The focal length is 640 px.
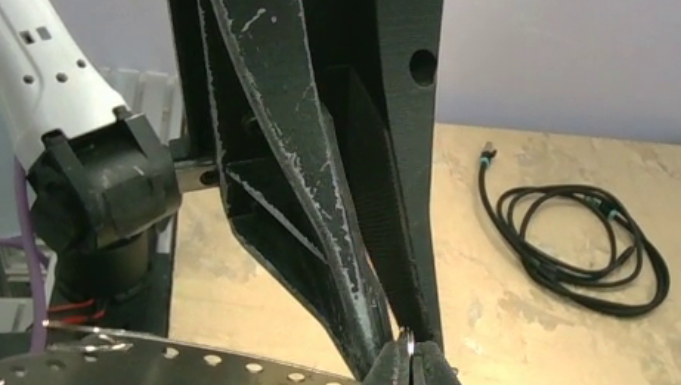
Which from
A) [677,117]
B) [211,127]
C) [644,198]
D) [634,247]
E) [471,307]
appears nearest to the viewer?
[211,127]

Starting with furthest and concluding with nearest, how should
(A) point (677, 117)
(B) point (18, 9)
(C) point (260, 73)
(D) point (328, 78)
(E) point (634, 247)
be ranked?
(A) point (677, 117), (E) point (634, 247), (B) point (18, 9), (D) point (328, 78), (C) point (260, 73)

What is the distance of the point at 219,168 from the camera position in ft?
0.638

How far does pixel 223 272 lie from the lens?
0.559 metres

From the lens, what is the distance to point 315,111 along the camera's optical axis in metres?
0.157

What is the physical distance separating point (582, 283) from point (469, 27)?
0.321 metres

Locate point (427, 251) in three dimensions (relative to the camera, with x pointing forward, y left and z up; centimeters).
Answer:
(16.3, -2.3, -1.5)

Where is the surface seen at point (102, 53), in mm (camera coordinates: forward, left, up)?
(739, 255, 150)

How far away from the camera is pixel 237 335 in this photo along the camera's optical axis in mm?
514

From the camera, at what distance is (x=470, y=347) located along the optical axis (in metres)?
0.538

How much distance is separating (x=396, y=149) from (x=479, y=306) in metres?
0.442

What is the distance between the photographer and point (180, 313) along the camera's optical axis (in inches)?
20.50

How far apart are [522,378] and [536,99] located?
0.416 m

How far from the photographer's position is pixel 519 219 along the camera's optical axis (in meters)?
0.671

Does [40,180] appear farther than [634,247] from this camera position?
No

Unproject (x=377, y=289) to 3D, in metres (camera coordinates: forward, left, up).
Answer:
(0.160, -0.010, -0.024)

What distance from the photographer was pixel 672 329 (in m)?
0.589

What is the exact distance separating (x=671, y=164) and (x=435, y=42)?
2.526ft

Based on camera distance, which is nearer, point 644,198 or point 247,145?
point 247,145

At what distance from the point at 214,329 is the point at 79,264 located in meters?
0.110

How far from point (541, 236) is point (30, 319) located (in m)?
0.469

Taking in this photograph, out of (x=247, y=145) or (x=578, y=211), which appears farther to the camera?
(x=578, y=211)

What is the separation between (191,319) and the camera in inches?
20.42
